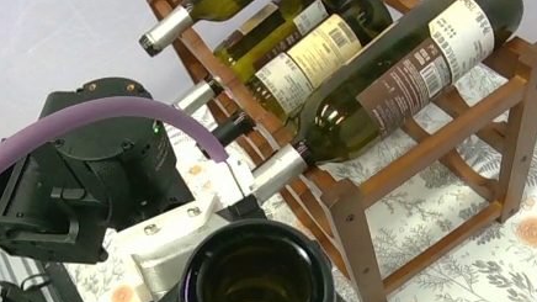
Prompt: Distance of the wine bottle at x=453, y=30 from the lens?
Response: approx. 15.4in

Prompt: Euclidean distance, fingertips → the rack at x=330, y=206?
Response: approx. 9.7in

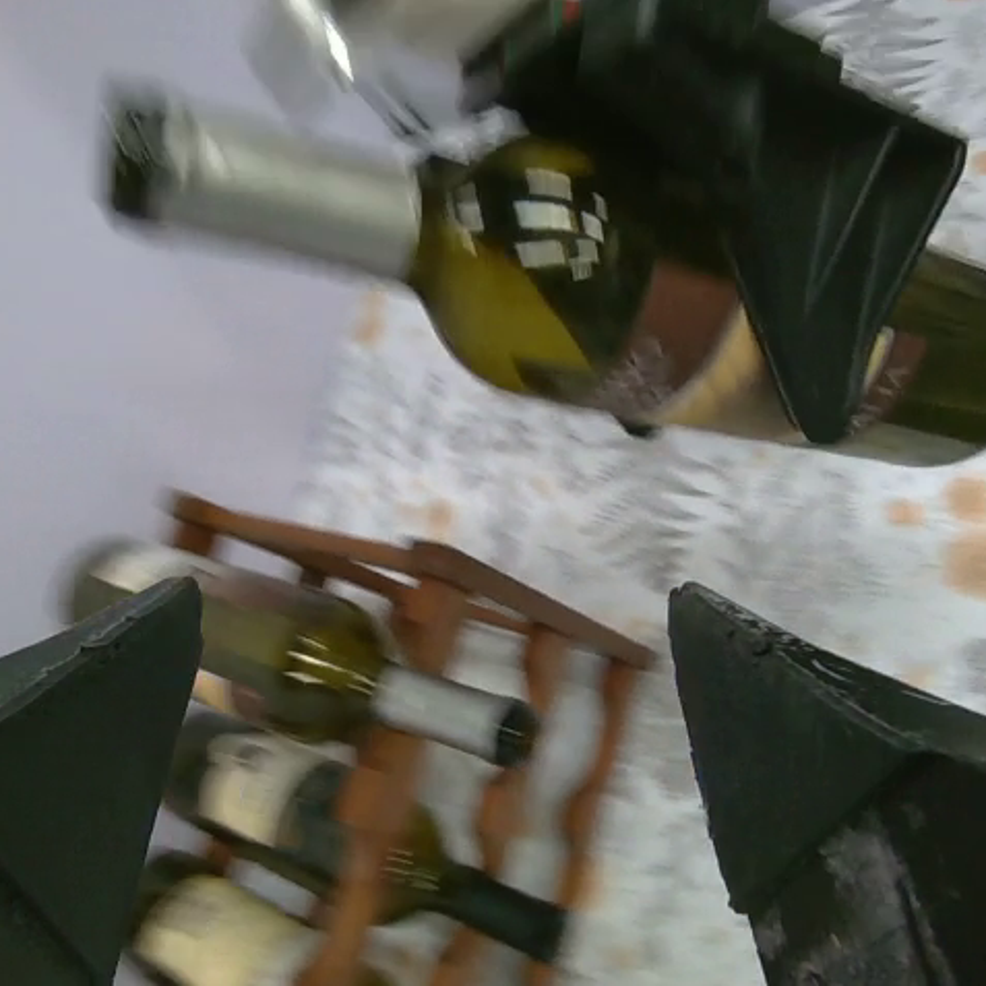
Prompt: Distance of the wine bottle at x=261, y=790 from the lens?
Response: approx. 19.2in

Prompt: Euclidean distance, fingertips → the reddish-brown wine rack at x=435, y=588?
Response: approx. 9.0in

